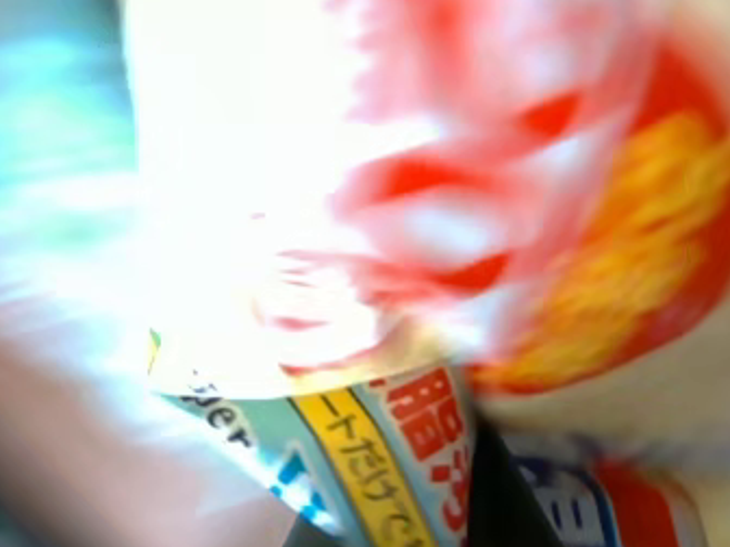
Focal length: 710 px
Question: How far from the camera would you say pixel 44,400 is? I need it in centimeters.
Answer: 24.0

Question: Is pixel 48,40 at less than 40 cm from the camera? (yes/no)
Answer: yes

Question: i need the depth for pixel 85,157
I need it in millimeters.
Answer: 178

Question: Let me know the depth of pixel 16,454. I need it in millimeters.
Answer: 267

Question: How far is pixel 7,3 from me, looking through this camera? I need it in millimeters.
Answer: 162

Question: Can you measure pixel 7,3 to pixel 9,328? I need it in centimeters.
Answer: 10.9

